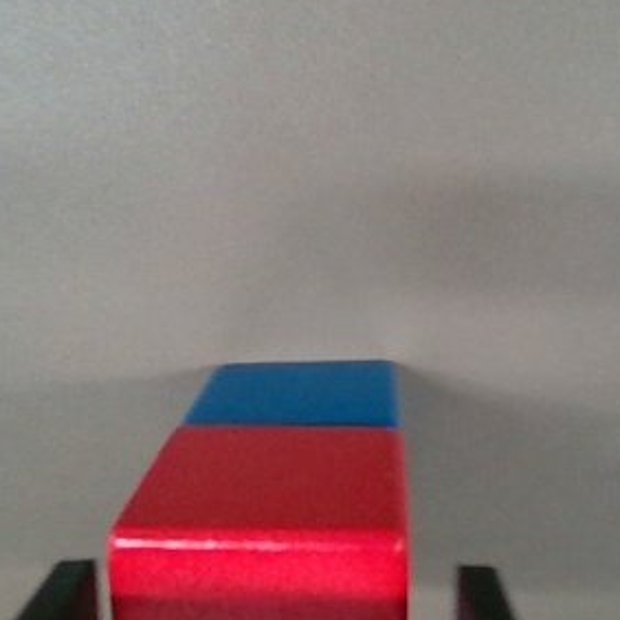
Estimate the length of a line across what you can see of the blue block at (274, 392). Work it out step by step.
Physical size ≈ 4.6 cm
Edge pixels: (203, 391), (395, 394)
Size in the image = √((395 − 203)² + (394 − 391)²) = 192 px
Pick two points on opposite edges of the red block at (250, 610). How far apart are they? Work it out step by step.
Physical size ≈ 4.8 cm
Edge pixels: (113, 610), (405, 610)
Size in the image = 405 − 113 = 292 px
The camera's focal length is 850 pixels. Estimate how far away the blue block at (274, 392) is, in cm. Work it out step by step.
Depth = focal length × physical size / size in the image = 850 × 4.6 / 192 = 20.4 cm
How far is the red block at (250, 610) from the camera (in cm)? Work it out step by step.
Depth = focal length × physical size / size in the image = 850 × 4.8 / 292 = 14.0 cm
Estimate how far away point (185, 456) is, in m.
0.17
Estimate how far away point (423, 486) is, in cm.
23.4
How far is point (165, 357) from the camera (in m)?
0.23
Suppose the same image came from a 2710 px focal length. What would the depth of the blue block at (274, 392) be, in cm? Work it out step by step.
Depth = focal length × physical size / size in the image = 2710 × 4.6 / 192 = 64.9 cm
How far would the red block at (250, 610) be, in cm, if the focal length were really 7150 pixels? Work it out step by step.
Depth = focal length × physical size / size in the image = 7150 × 4.8 / 292 = 117.5 cm
